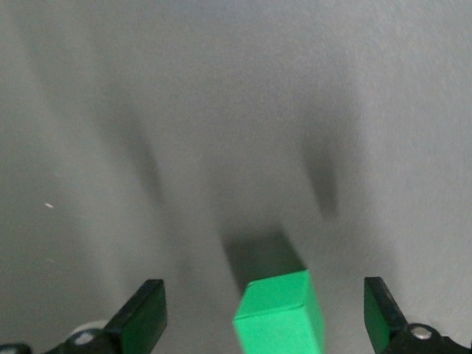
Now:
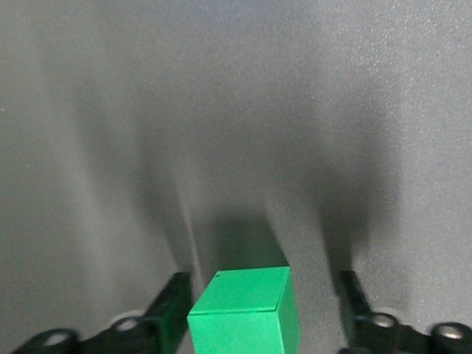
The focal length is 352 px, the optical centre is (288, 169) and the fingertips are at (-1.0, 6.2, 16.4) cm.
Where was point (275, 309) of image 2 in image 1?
[302, 306]
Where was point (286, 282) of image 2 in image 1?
[308, 282]
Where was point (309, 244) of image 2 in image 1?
[320, 249]
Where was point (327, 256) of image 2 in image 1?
[337, 257]
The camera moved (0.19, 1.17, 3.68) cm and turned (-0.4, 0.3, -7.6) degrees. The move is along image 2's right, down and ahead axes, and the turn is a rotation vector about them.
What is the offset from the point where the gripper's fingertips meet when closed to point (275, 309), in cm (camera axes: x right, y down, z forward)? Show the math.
In image 1: (302, 306)
Lens distortion: small
With the camera's turn undone = (302, 306) rotated by (0.4, -0.3, 7.6) degrees = (282, 304)
Parallax in x = 282 - 275 = 7 px, too small to triangulate
Depth by eye ≈ 12.0 cm
Right of the camera = (x - centre x) * depth / focal length = (275 - 288) * 12.0 / 352 = -0.4 cm
Down from the camera = (y - centre y) * depth / focal length = (309 - 169) * 12.0 / 352 = 4.8 cm
Offset = (right, down, depth) - fingertips = (-0.4, 4.8, 12.0) - (-1.0, 6.2, 16.4) = (0.6, -1.4, -4.4) cm
Would closing now pinch that exact spot? no
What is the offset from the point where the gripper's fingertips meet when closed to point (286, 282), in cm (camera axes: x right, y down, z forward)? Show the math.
In image 1: (308, 282)
Lens distortion: small
With the camera's turn undone = (308, 282) rotated by (0.4, -0.3, 7.6) degrees = (291, 281)
Parallax in x = 291 - 286 = 5 px, too small to triangulate
Depth by eye ≈ 14.4 cm
Right of the camera = (x - centre x) * depth / focal length = (286 - 288) * 14.4 / 352 = -0.1 cm
Down from the camera = (y - centre y) * depth / focal length = (282 - 169) * 14.4 / 352 = 4.6 cm
Offset = (right, down, depth) - fingertips = (-0.1, 4.6, 14.4) - (-1.0, 6.2, 16.4) = (0.9, -1.6, -2.0) cm
Would closing now pinch that exact spot? maybe
